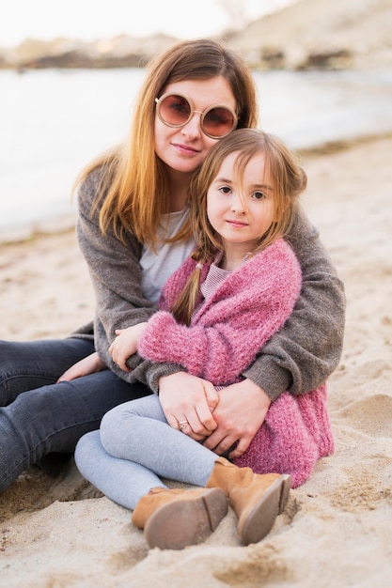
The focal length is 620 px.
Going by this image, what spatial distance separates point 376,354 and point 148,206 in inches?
56.4

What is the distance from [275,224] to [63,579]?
1435 millimetres

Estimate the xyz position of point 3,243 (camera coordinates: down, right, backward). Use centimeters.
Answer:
(-55, -211, -680)

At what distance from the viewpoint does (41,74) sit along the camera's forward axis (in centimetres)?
3978

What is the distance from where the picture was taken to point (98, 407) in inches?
95.3

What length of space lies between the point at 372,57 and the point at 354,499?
4290 centimetres

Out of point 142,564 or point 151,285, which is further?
point 151,285

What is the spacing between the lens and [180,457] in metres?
2.00

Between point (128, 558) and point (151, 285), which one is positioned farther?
point (151, 285)

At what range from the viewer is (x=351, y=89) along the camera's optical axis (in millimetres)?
22859

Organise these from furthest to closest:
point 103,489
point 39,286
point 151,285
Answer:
1. point 39,286
2. point 151,285
3. point 103,489

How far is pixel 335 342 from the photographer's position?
2311 millimetres

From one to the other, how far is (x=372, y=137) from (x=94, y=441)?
11.6m

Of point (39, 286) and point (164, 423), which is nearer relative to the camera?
point (164, 423)

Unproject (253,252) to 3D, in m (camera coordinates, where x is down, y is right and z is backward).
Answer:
(-0.16, 0.22, -2.37)

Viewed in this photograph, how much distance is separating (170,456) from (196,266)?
2.74 ft

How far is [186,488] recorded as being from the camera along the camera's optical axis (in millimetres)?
2023

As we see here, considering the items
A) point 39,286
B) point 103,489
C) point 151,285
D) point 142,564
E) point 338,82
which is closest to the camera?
point 142,564

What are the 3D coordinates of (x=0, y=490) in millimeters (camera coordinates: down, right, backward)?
(676, -671, -2129)

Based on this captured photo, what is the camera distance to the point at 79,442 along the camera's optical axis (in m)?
2.30

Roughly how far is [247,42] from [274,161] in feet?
210

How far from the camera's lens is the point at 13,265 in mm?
6023

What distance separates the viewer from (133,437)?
6.84 ft
